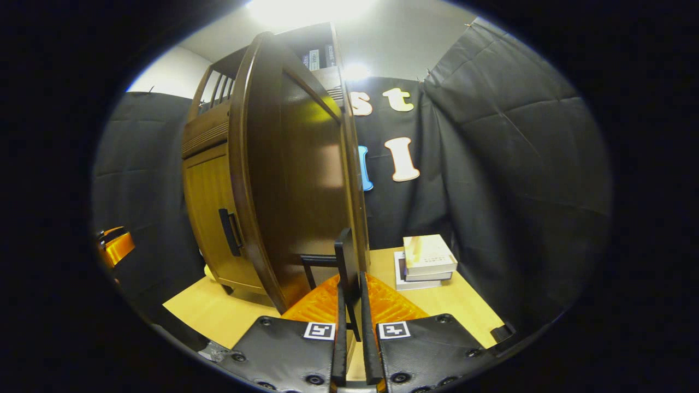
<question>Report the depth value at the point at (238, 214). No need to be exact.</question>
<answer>about 9 cm</answer>
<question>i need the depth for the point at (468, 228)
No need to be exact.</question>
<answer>about 80 cm</answer>
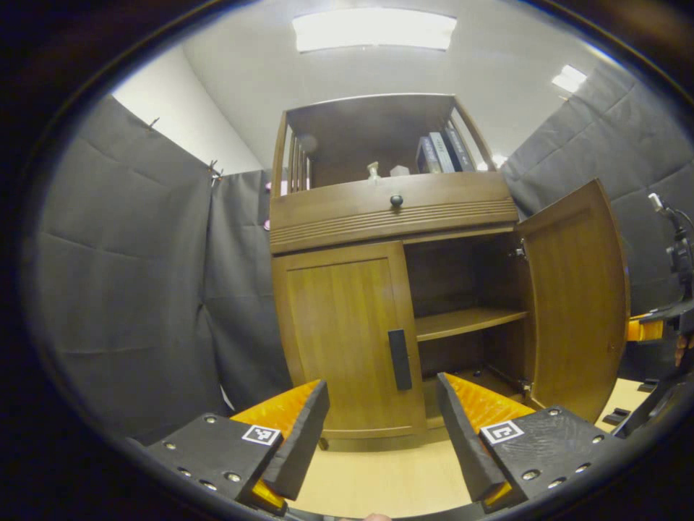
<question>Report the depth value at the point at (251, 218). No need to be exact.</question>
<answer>about 122 cm</answer>
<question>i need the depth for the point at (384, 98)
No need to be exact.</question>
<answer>about 64 cm</answer>
